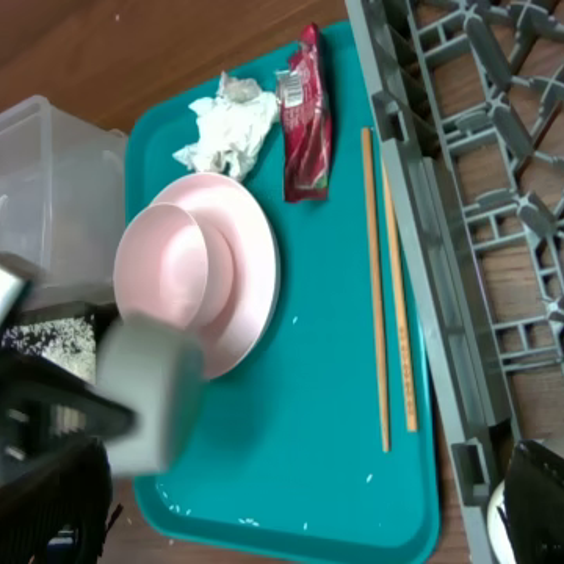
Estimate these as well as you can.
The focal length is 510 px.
Where is the smaller pink dish at column 185, row 268 left-right relative to the gripper fingers, and how far?
Left: 11.1 centimeters
What's the z-distance of the smaller pink dish at column 185, row 268 from the camera?
45.8 centimeters
